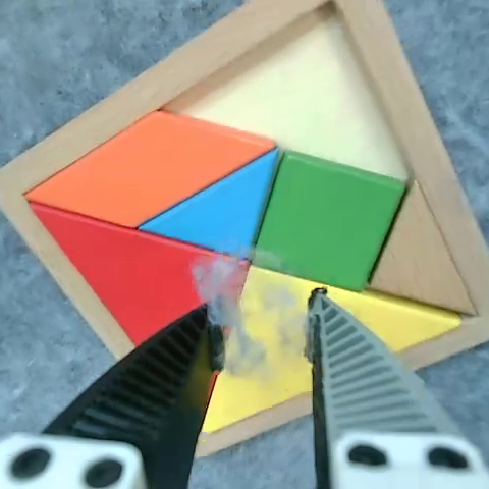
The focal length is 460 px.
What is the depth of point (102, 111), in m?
0.125
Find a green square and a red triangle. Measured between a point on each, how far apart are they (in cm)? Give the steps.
Green square: at (331, 211), depth: about 13.0 cm
Red triangle: at (139, 272), depth: about 14.1 cm
Gap in the image plane: about 6.0 cm
Depth gap = 14.1 - 13.0 = 1.1 cm
Straight-line distance = sqrt(gap in the image plane^2 + depth gap^2) = sqrt(6.0^2 + 1.1^2) = 6.1 cm
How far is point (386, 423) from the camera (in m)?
0.081
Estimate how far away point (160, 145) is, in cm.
12.6
